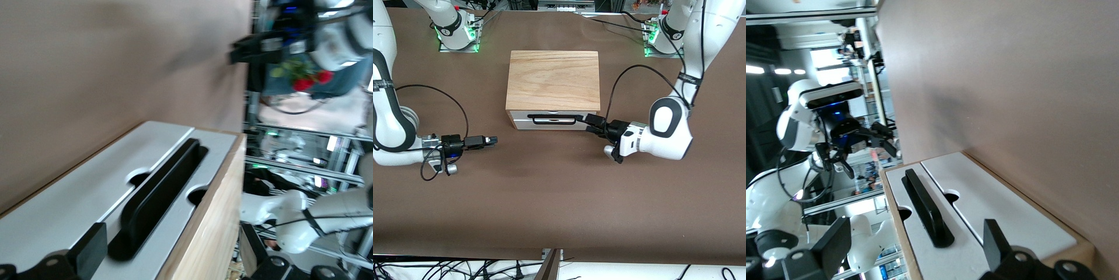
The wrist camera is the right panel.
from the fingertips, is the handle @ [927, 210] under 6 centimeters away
No.
